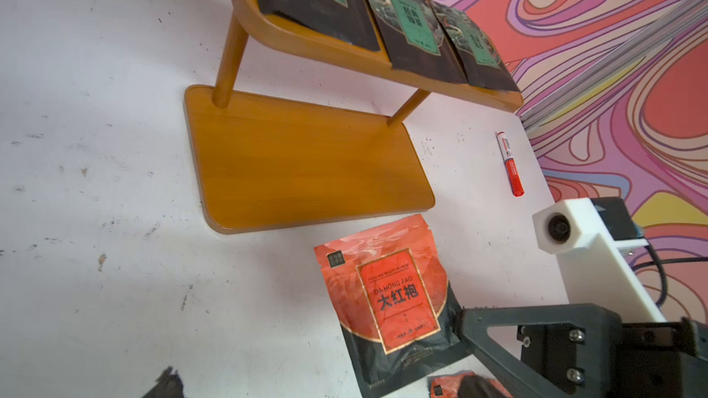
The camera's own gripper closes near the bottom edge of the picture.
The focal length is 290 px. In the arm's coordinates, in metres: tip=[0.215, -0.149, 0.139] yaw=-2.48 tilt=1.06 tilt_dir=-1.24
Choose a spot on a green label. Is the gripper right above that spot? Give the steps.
Green label: pixel (409, 11)
Where the gripper would land: (226, 394)
Offset right in the image ~ 0.056 m
Offset up in the image ~ 0.225 m
Image right, in the arm's axes = (cos(yaw), sin(yaw)) = (cos(-2.48), sin(-2.48)) = (-0.789, -0.614)
Image up, in the arm's axes = (-sin(yaw), cos(yaw)) = (0.614, -0.789)
Move = offset right * image right + offset up * image up = 0.056 * (-0.789, -0.614) + 0.225 * (0.614, -0.789) = (0.094, -0.212) m
Goal = tip + move = (0.215, -0.149) + (0.094, -0.212) = (0.309, -0.361) m
Distance to move = sqrt(0.094**2 + (-0.212)**2) = 0.232 m
Lined up (within 0.02 m)? 0.232 >= 0.02, so no
